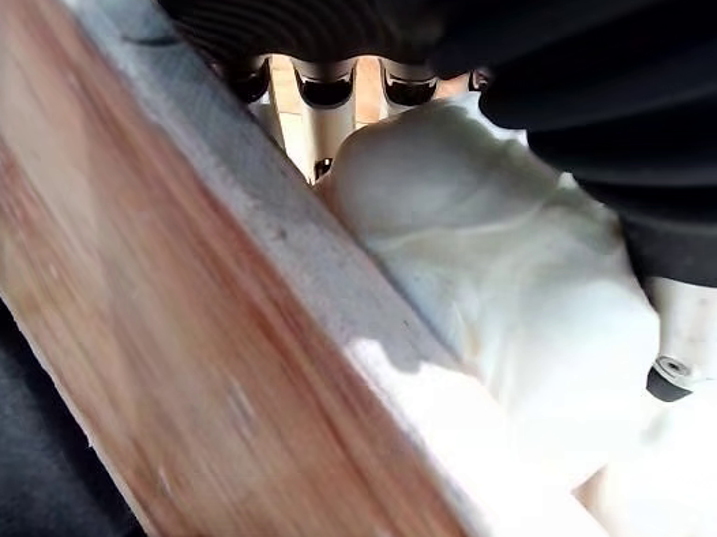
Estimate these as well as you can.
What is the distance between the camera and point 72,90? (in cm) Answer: 7.4
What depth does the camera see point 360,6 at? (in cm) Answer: 6.9
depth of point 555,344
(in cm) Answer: 6.9
